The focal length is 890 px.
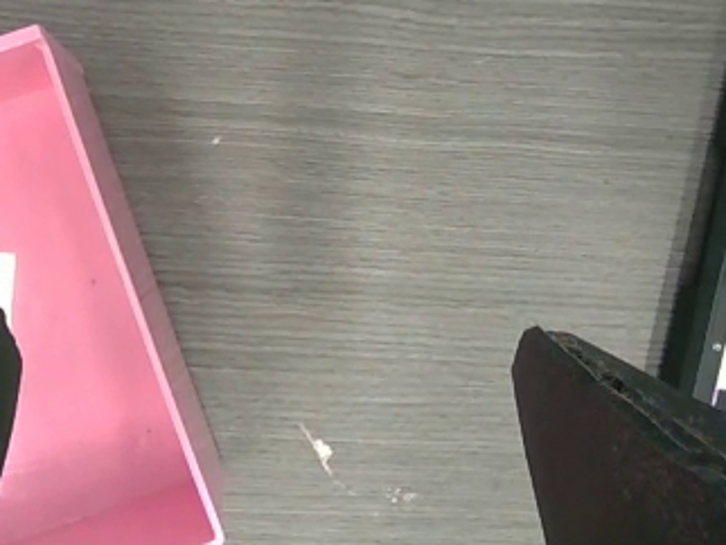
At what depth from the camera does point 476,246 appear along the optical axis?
0.349 m

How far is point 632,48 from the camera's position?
350 millimetres

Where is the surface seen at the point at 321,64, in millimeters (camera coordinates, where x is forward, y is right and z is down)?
(334, -16, -79)

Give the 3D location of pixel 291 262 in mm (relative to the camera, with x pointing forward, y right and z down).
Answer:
(340, -28, -4)

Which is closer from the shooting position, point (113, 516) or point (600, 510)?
point (600, 510)

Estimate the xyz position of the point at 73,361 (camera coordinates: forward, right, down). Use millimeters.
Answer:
(330, -110, 34)

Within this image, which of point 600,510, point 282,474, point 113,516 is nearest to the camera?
point 600,510

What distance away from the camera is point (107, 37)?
1.056ft

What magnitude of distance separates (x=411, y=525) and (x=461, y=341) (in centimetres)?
7.6

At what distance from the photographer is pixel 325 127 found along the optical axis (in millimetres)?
337

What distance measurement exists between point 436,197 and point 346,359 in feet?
0.236

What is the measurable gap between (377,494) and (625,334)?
117 millimetres

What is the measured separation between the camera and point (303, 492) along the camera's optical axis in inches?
13.73

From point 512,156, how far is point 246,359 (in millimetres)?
129

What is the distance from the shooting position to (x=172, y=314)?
33.5cm

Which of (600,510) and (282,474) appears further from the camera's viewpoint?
(282,474)

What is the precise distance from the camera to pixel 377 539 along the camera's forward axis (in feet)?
1.164

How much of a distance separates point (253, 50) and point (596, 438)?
0.249m

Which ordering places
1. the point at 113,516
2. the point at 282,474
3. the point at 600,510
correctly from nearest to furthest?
the point at 600,510, the point at 113,516, the point at 282,474

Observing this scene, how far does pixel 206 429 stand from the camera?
0.329m

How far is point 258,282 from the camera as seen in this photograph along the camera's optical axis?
0.339 m

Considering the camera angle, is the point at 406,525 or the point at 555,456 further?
the point at 406,525

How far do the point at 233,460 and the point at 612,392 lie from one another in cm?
25.4
